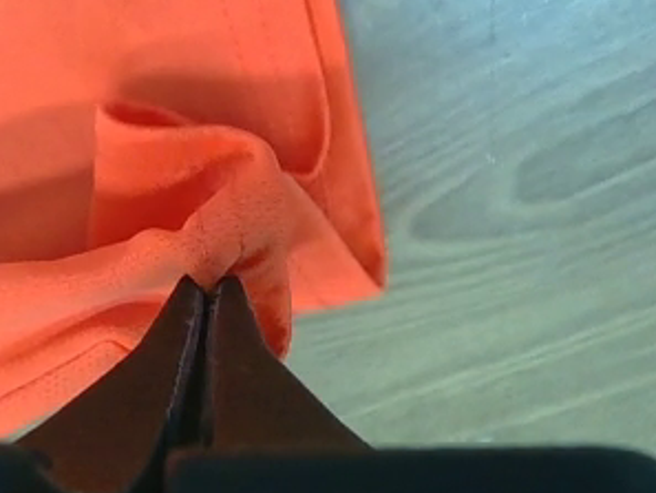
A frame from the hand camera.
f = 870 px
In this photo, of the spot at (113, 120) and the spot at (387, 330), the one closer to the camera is the spot at (113, 120).
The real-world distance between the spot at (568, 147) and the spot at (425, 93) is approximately 33mm.
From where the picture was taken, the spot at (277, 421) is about 87mm away.
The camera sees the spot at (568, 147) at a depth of 185mm.
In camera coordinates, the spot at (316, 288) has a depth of 195mm.
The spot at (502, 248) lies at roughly 198mm from the camera.
